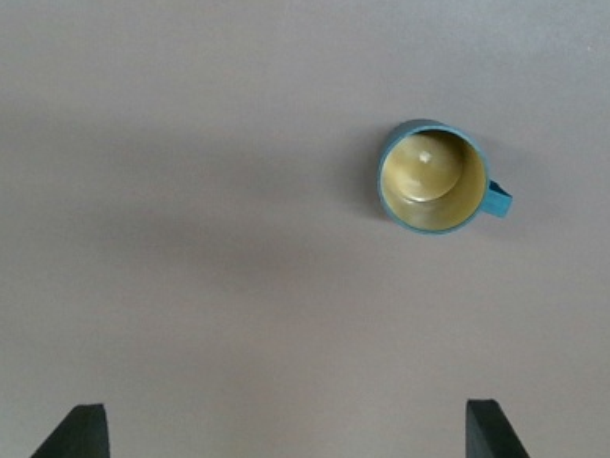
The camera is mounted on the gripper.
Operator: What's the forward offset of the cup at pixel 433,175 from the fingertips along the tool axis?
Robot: About 37.7 centimetres.
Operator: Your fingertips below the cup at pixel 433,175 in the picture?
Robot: Yes.
